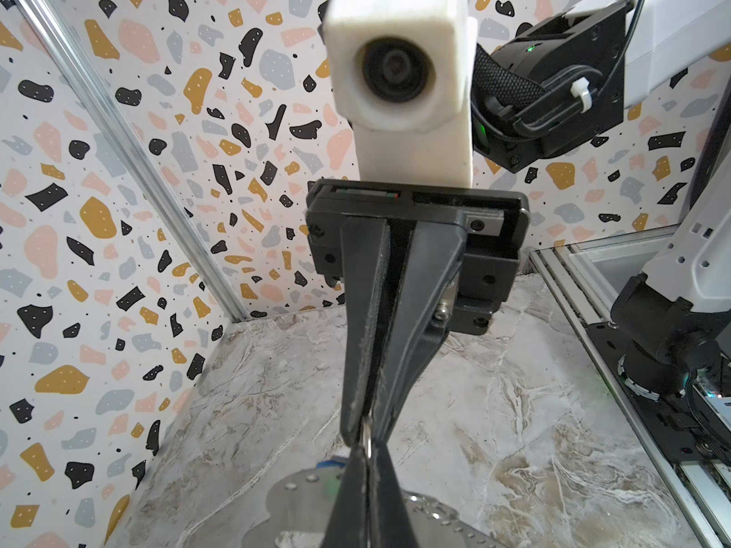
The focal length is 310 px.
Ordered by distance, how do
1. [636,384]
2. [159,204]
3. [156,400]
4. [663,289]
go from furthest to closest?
[159,204], [156,400], [636,384], [663,289]

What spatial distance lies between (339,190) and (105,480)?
23.92 inches

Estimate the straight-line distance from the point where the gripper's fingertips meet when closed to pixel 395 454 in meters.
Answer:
0.38

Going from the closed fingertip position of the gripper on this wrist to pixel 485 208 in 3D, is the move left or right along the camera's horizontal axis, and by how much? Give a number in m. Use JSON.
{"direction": "right", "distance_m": 0.054}

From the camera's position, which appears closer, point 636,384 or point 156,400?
point 636,384

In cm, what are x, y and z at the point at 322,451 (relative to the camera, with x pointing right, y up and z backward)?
(-6.5, -24.8, -44.7)

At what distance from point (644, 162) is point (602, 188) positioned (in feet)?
0.23

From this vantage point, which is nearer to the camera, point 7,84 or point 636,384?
point 636,384

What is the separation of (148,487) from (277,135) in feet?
1.97

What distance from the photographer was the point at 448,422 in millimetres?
432

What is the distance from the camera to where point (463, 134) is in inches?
4.76

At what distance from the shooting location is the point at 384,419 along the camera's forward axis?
99 mm

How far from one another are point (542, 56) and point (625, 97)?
0.06 metres

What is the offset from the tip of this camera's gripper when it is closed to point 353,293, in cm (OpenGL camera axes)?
(-0.4, 4.8, -2.4)

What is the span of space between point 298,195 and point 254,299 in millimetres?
308

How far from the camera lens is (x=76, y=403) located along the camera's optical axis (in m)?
0.45

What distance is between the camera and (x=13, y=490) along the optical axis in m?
0.37

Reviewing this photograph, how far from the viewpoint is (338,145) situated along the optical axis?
0.58 metres

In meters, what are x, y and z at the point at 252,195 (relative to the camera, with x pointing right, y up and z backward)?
(-0.237, 0.152, -0.650)

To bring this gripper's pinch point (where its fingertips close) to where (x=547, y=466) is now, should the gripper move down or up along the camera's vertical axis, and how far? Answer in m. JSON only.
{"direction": "down", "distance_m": 0.162}

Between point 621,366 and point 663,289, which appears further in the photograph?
point 621,366

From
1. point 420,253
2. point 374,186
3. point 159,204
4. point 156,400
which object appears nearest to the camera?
point 420,253

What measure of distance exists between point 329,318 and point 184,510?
384 millimetres

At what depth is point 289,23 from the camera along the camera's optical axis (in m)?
0.50

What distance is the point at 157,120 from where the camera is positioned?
583 millimetres

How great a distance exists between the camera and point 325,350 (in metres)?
0.61

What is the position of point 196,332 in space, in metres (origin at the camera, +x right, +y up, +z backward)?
(-0.383, -0.124, -0.690)
